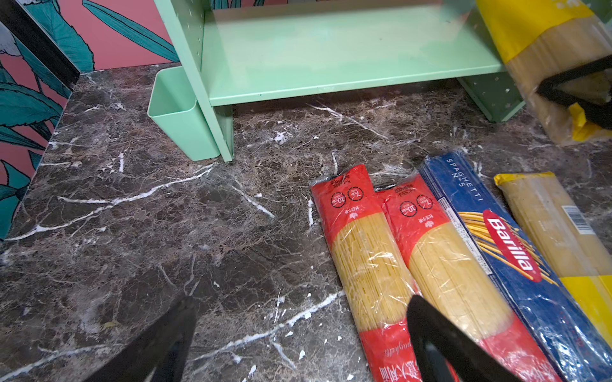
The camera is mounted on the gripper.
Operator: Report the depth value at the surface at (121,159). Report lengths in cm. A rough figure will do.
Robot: ~36cm
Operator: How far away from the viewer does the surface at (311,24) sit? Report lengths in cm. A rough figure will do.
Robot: ~32cm
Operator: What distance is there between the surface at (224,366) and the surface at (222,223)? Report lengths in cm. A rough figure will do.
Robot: ~16cm
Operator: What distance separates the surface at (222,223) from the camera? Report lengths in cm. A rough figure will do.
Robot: ~31cm
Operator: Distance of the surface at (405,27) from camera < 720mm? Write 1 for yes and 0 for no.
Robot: 1
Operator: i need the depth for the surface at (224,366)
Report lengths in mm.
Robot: ~234mm
